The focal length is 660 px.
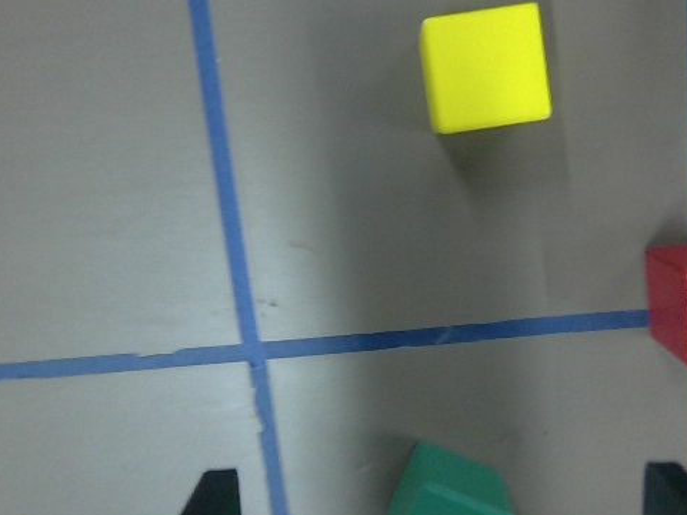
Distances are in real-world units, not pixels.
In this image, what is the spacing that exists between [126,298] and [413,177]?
0.546ft

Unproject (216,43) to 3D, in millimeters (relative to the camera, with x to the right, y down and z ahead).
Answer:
(-63, -107, 334)

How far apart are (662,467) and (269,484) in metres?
0.279

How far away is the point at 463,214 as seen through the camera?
0.342 meters

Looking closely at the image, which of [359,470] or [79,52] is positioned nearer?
[79,52]

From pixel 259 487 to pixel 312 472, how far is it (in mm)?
31

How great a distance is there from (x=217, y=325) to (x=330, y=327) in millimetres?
61

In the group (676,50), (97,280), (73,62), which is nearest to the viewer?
(676,50)

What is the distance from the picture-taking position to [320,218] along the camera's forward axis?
1.141ft

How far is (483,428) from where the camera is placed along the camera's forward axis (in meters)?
0.365

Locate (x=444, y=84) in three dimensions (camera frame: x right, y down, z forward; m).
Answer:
(0.044, -0.075, 0.283)

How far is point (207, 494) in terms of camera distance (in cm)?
13.5

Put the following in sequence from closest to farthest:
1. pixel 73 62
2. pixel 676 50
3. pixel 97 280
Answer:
pixel 676 50, pixel 73 62, pixel 97 280

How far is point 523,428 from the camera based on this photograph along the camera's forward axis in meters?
0.363

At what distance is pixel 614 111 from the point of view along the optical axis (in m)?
0.327

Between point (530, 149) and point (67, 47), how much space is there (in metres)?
0.239

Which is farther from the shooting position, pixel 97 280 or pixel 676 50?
pixel 97 280

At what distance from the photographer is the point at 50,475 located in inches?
15.22

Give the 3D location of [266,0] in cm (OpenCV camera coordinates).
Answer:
(-3.8, -12.7, 32.8)

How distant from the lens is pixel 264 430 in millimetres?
373

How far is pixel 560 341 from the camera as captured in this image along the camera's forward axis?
0.353m

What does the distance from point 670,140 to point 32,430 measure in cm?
37.8

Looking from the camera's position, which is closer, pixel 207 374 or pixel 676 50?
pixel 676 50
